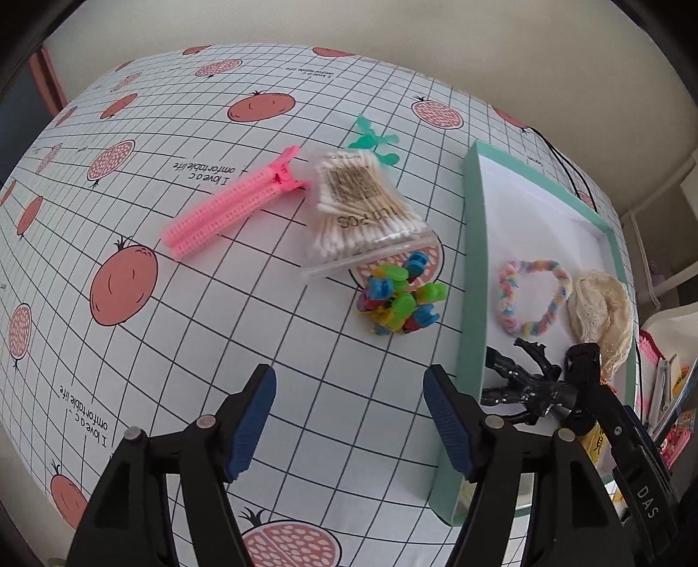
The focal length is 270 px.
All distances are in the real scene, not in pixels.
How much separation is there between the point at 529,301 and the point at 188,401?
0.250 m

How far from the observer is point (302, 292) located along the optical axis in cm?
15.9

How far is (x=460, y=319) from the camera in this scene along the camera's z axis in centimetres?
16.7

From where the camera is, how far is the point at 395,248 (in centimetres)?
15.9

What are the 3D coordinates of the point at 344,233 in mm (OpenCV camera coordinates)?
(-2, -36, 146)

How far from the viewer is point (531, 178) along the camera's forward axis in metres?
0.206

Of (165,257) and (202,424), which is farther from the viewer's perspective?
(165,257)

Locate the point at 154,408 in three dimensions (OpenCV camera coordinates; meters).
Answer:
(-0.119, 0.067, 0.123)

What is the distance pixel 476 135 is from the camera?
0.244 meters

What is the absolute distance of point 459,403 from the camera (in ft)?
0.275

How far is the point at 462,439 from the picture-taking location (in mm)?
72

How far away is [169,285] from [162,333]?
32 millimetres

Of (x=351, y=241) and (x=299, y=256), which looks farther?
(x=299, y=256)

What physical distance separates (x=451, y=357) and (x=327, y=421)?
85 millimetres

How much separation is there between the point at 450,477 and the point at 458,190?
8.53 inches

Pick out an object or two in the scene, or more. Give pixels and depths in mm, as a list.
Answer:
- green clip (371, 140): 193 mm
- mint-green shallow box (473, 244): 171 mm
- pink clip (231, 205): 147 mm

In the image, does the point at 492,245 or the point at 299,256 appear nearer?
the point at 299,256

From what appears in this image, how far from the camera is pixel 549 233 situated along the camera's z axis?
208mm
